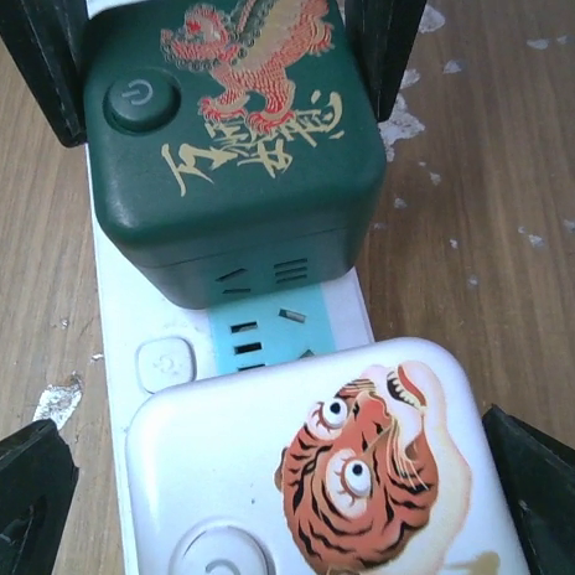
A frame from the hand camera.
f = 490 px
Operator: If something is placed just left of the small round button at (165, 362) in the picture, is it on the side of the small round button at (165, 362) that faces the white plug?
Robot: no
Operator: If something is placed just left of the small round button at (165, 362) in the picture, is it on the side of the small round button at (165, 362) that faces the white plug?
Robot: no
